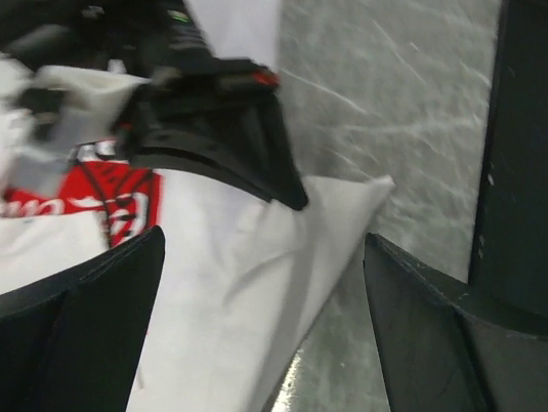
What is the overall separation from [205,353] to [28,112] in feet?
0.782

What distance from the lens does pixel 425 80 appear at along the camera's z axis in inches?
14.58

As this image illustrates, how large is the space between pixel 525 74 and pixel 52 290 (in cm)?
39.8

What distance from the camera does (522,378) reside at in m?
0.053

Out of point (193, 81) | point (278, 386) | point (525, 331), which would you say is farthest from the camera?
point (278, 386)

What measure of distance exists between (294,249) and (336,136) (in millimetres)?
113

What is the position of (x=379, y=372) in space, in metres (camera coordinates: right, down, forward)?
(0.081, 0.128, 0.309)

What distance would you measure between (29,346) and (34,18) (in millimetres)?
229

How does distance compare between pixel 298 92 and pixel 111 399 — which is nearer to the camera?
pixel 111 399

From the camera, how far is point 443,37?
0.379 m

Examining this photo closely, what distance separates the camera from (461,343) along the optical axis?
0.230ft

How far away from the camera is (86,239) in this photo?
40.0cm

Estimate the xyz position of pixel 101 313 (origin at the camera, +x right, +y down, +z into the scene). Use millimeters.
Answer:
(-43, 27, 101)

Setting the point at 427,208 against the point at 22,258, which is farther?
the point at 22,258

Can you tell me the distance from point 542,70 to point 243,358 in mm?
359

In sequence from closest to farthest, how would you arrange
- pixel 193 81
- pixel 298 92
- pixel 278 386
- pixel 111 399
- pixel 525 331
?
pixel 525 331, pixel 111 399, pixel 193 81, pixel 278 386, pixel 298 92

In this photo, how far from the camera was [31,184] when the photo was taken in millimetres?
206

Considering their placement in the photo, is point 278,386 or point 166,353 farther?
point 166,353

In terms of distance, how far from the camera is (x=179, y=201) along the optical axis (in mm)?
392

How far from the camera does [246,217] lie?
370 mm

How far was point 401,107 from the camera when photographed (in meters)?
0.368

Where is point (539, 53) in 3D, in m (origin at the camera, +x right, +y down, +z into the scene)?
(0.238, -0.136, 0.349)

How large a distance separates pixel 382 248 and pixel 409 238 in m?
0.221
